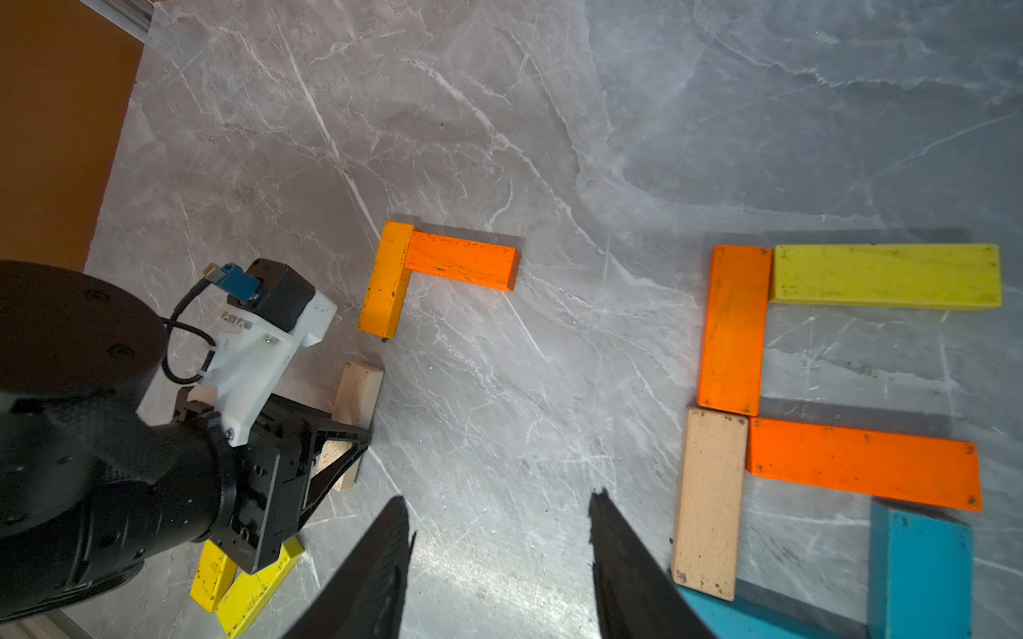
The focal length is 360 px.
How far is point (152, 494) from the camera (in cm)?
16.3
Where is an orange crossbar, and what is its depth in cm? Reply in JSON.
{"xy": [863, 462], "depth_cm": 17.9}
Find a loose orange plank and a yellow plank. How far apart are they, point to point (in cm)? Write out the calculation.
Loose orange plank: pixel (462, 260), depth ≈ 27.3 cm
Yellow plank: pixel (886, 276), depth ≈ 18.7 cm
Offset in the image plane ≈ 23.2 cm
Depth offset = 27.3 - 18.7 = 8.6 cm
Total distance = √(offset in the image plane² + depth offset²) = √(23.2² + 8.6²) = 24.7 cm
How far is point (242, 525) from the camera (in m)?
0.199
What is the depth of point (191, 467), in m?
0.179
